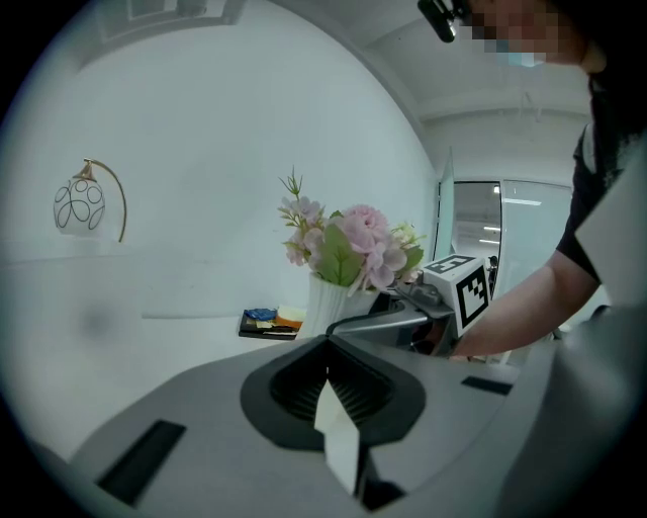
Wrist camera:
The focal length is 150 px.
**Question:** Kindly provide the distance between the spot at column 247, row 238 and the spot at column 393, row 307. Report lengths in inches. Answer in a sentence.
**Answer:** Taking depth into account, the spot at column 247, row 238 and the spot at column 393, row 307 are 18.3 inches apart.

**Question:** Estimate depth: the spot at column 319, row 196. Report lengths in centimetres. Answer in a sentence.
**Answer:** The range from the camera to the spot at column 319, row 196 is 61.9 centimetres.

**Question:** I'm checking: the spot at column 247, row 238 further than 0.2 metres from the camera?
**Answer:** Yes.

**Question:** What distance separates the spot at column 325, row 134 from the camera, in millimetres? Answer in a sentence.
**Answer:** In this image, the depth of the spot at column 325, row 134 is roughly 579 millimetres.

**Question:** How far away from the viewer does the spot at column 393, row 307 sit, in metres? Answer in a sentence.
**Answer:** The range from the camera to the spot at column 393, row 307 is 0.171 metres.

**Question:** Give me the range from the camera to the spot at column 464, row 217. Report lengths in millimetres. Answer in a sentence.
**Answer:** Measured from the camera, the spot at column 464, row 217 is 1910 millimetres away.

